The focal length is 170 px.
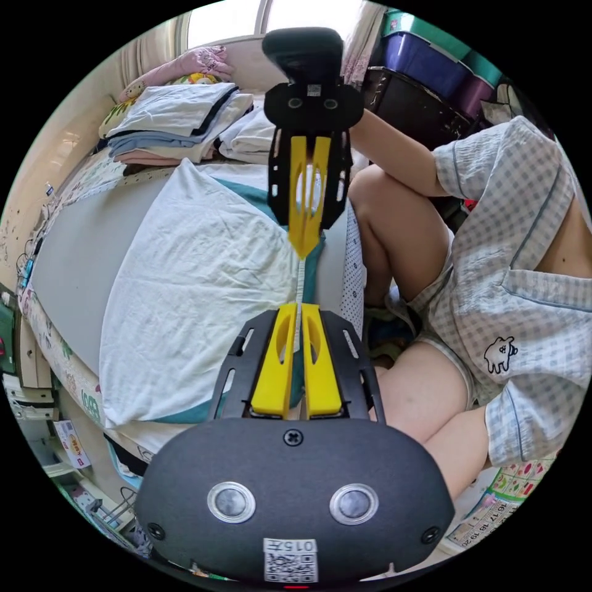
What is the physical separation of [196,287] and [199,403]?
168 millimetres

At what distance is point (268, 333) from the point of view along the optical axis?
94 millimetres

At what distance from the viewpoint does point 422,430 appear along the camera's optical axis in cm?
16.9

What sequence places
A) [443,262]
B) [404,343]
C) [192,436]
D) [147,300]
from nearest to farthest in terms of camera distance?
[192,436] < [147,300] < [443,262] < [404,343]

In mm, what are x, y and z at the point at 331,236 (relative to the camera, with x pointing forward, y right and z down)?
(290, 57, -115)

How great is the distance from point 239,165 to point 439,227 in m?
0.51

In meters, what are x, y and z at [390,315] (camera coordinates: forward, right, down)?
(0.622, 0.357, 0.056)

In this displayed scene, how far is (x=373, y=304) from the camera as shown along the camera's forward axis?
665 mm

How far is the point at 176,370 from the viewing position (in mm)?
198

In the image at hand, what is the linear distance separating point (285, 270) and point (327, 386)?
0.680 feet

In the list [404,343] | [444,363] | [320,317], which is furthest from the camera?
[404,343]

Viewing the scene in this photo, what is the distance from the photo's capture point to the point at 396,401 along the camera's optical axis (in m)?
0.21

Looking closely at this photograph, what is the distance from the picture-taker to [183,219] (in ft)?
0.86

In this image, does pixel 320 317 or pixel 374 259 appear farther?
pixel 374 259

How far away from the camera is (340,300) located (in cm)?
26.6

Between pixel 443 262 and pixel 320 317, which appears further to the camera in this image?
pixel 443 262

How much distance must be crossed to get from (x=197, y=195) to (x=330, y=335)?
38.0 centimetres

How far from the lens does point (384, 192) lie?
296mm

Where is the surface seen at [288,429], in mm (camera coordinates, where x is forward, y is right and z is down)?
(48, -4, 42)

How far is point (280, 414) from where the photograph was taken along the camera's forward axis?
6.0 cm

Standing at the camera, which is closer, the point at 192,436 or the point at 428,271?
the point at 192,436

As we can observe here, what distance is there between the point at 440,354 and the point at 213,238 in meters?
0.51

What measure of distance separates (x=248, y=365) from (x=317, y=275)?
8.27 inches
